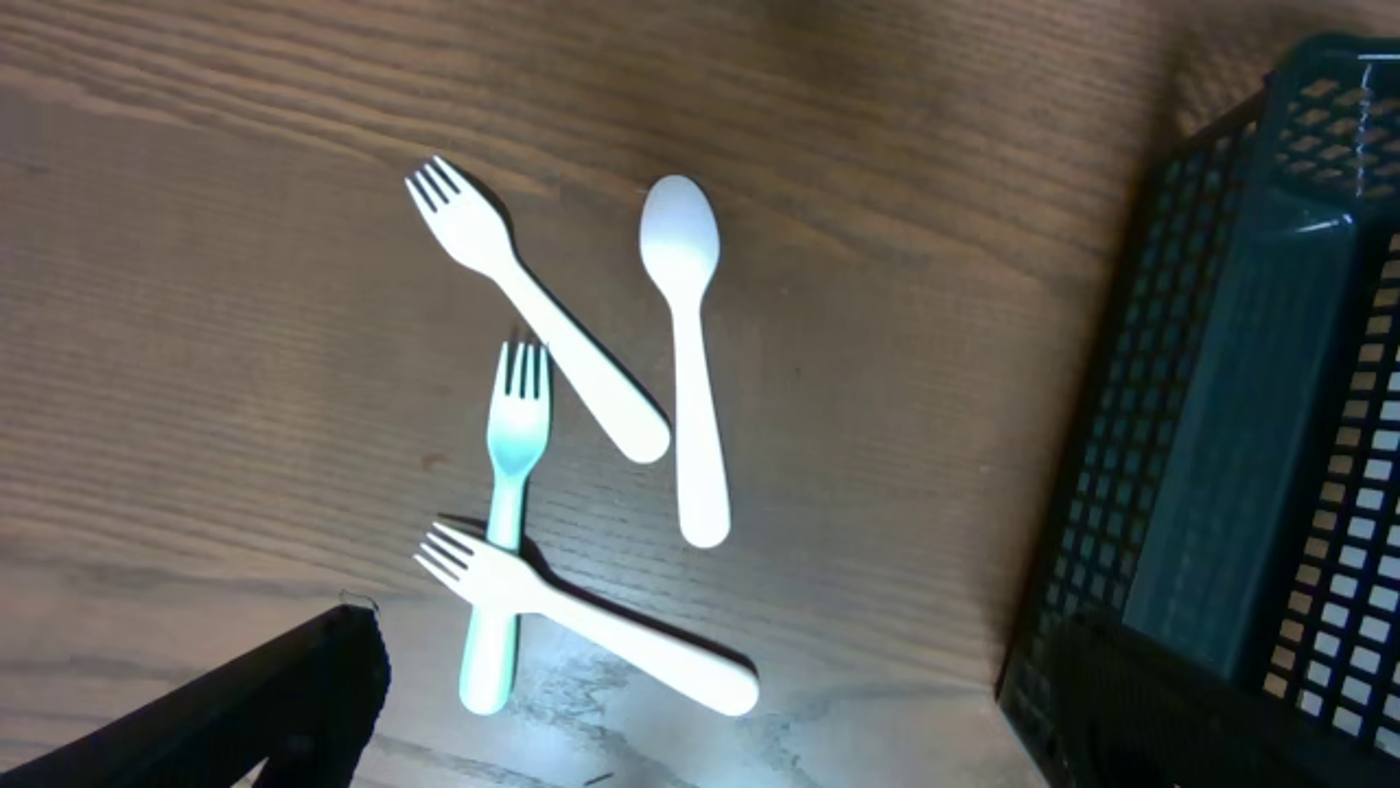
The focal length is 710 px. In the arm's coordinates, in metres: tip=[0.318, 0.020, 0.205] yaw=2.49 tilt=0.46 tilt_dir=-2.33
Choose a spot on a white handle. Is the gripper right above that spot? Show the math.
White handle: at (624, 412)
Going straight down, the gripper lands at: (674, 474)
Offset right in the picture ~ -0.022 m
Offset up in the picture ~ 0.027 m
Picture right, in the arm's axes = (cos(yaw), sin(yaw)) = (cos(2.49), sin(2.49)) = (-0.795, 0.606)
Picture up, in the arm's axes = (-sin(yaw), cos(yaw)) = (-0.606, -0.795)
Move = offset right * picture right + offset up * picture up = -0.022 * (-0.795, 0.606) + 0.027 * (-0.606, -0.795) = (0.001, -0.035) m
New position = tip + move = (0.318, 0.020) + (0.001, -0.035) = (0.319, -0.015) m
Length of the move = sqrt(0.001**2 + (-0.035)**2) = 0.035 m
Lined up (within 0.02 m)? 0.035 >= 0.02, so no
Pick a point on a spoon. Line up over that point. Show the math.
Spoon: at (679, 217)
Going straight down, the gripper lands at: (674, 474)
Offset right in the picture ~ 0.001 m
Offset up in the picture ~ 0.111 m
Picture right, in the arm's axes = (cos(yaw), sin(yaw)) = (cos(2.49), sin(2.49)) = (-0.795, 0.606)
Picture up, in the arm's axes = (-sin(yaw), cos(yaw)) = (-0.606, -0.795)
Move = offset right * picture right + offset up * picture up = 0.001 * (-0.795, 0.606) + 0.111 * (-0.606, -0.795) = (-0.068, -0.088) m
New position = tip + move = (0.318, 0.020) + (-0.068, -0.088) = (0.250, -0.068) m
Length of the move = sqrt((-0.068)**2 + (-0.088)**2) = 0.111 m
Lined up to begin with (within 0.02 m)? 0.111 >= 0.02, so no
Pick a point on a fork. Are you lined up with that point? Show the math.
Fork: at (477, 570)
Going straight down, the gripper lands at: (674, 474)
Offset right in the picture ~ -0.083 m
Offset up in the picture ~ -0.041 m
Picture right, in the arm's axes = (cos(yaw), sin(yaw)) = (cos(2.49), sin(2.49)) = (-0.795, 0.606)
Picture up, in the arm's axes = (-sin(yaw), cos(yaw)) = (-0.606, -0.795)
Move = offset right * picture right + offset up * picture up = -0.083 * (-0.795, 0.606) + (-0.041) * (-0.606, -0.795) = (0.091, -0.018) m
New position = tip + move = (0.318, 0.020) + (0.091, -0.018) = (0.409, 0.002) m
Length of the move = sqrt(0.091**2 + (-0.018)**2) = 0.093 m
Lined up (within 0.02 m)? 0.093 >= 0.02, so no
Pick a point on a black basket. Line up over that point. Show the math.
Black basket: at (1221, 537)
Going straight down, the gripper lands at: (674, 474)
Offset right in the picture ~ 0.247 m
Offset up in the picture ~ -0.025 m
Picture right, in the arm's axes = (cos(yaw), sin(yaw)) = (cos(2.49), sin(2.49)) = (-0.795, 0.606)
Picture up, in the arm's axes = (-sin(yaw), cos(yaw)) = (-0.606, -0.795)
Move = offset right * picture right + offset up * picture up = 0.247 * (-0.795, 0.606) + (-0.025) * (-0.606, -0.795) = (-0.181, 0.170) m
New position = tip + move = (0.318, 0.020) + (-0.181, 0.170) = (0.137, 0.190) m
Length of the move = sqrt((-0.181)**2 + 0.170**2) = 0.248 m
Lined up to begin with (within 0.02 m)? 0.248 >= 0.02, so no
